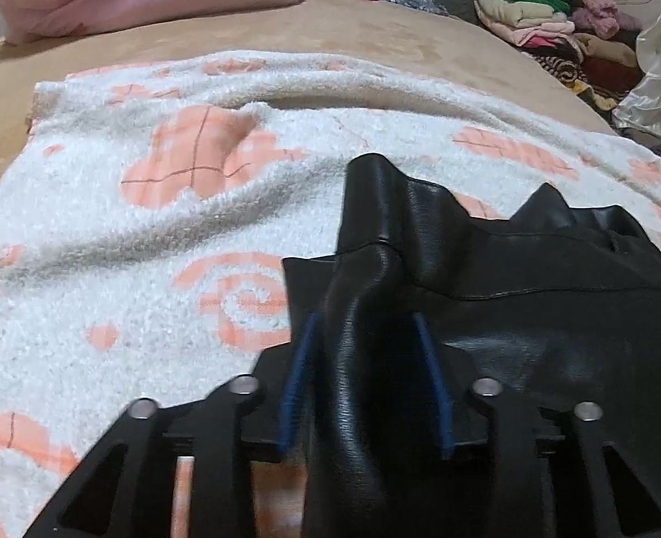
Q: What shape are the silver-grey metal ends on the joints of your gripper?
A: They are round.
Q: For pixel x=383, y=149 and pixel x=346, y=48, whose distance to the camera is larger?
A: pixel x=346, y=48
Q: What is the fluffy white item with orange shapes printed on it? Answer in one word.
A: Towel
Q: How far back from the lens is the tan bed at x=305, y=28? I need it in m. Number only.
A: 0.550
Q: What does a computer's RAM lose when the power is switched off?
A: Its stored data
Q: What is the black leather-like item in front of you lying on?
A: It is lying on a white towel with an orange pattern.
